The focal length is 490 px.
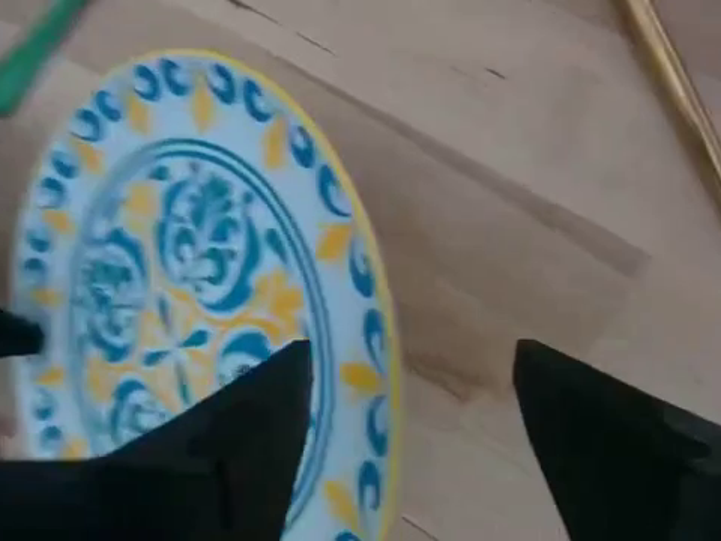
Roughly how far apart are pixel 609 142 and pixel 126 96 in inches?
6.85

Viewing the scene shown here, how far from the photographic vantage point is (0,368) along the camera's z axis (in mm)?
235

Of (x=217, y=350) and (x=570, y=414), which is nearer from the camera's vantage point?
(x=570, y=414)

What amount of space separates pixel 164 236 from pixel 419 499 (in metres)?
0.14

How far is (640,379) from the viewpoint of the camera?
163 millimetres

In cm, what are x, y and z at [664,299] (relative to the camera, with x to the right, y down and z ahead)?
(10.1, 1.0, 16.0)

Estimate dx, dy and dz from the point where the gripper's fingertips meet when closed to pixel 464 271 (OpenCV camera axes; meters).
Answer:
(0.026, -0.019, 0.068)

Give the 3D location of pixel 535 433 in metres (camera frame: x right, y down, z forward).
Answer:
(0.034, 0.032, 0.094)

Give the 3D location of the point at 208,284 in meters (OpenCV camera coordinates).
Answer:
(-0.059, 0.006, 0.187)

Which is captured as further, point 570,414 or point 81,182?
point 81,182

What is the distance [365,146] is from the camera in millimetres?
184

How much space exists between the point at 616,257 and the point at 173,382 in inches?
6.82

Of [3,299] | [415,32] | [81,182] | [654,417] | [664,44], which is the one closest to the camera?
[654,417]

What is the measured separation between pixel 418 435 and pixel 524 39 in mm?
147

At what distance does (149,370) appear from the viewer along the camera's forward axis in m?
0.20

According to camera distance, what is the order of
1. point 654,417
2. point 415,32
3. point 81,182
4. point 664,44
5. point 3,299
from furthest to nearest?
point 3,299 > point 81,182 > point 415,32 > point 664,44 > point 654,417

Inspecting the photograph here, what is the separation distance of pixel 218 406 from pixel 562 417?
5.8cm

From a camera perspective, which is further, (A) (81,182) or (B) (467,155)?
(A) (81,182)

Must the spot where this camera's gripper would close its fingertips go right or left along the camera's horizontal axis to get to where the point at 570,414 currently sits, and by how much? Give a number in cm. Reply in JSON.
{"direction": "right", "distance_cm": 2.4}

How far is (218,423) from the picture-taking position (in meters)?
0.07

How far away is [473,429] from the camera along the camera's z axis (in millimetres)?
178

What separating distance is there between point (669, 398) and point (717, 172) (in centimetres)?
7.6

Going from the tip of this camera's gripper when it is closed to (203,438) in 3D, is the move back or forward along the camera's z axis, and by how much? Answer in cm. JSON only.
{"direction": "back", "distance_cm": 4.7}

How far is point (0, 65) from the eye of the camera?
22.7 centimetres

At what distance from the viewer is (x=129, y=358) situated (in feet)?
0.67

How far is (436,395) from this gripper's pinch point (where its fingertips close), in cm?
7.9

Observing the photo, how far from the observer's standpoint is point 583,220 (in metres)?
0.17
